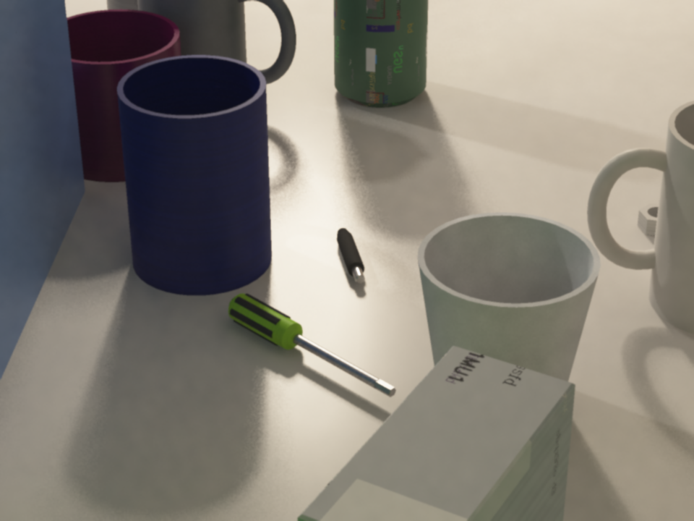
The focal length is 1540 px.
distance from camera to the screwdriver @ x=292, y=336?
770 mm.
Kindly provide the distance between the mug @ x=671, y=222 and the plug @ x=350, y=255.
174 mm.
How far does the point at x=236, y=312 lie from the point of view of this shot?
789 mm.
How far is the mug @ x=671, y=222 from me, looking through this camera?
774 mm.
Tell me the distance between the camera and the plug @ x=350, y=255.
839 mm.
